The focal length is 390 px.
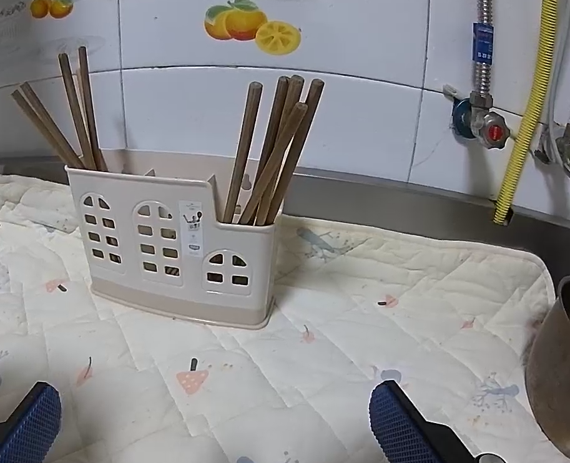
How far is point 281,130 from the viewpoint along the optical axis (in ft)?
0.740

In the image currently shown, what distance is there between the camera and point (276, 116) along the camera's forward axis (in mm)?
223

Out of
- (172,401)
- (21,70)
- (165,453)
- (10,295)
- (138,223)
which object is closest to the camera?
(165,453)

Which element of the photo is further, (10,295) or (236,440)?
(10,295)

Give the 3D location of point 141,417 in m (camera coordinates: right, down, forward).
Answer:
(-0.103, 0.137, 0.245)

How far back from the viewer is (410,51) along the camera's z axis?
0.357m

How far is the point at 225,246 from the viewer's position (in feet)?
1.018

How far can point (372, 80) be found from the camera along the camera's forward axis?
37.8cm

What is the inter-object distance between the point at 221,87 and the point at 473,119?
0.261m

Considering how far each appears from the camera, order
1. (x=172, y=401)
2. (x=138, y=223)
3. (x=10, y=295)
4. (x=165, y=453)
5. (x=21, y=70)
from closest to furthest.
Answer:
(x=165, y=453), (x=172, y=401), (x=138, y=223), (x=10, y=295), (x=21, y=70)

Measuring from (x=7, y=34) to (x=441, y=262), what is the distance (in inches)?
23.77

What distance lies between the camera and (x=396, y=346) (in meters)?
0.348

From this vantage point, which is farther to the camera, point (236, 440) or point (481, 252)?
point (481, 252)

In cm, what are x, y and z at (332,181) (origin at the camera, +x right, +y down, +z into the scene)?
(5.1, -5.4, 40.7)

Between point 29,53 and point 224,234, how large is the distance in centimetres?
35.9

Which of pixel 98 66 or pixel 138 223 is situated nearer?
pixel 138 223

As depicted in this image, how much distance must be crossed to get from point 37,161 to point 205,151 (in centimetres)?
22.4

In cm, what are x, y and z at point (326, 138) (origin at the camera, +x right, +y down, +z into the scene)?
(4.7, -10.1, 40.9)

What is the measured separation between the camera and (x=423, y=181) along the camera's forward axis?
1.379ft

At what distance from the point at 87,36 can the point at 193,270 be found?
0.304 m

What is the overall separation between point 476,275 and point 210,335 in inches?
12.07

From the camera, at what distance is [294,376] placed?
30.3 centimetres

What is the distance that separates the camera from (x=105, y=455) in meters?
0.211
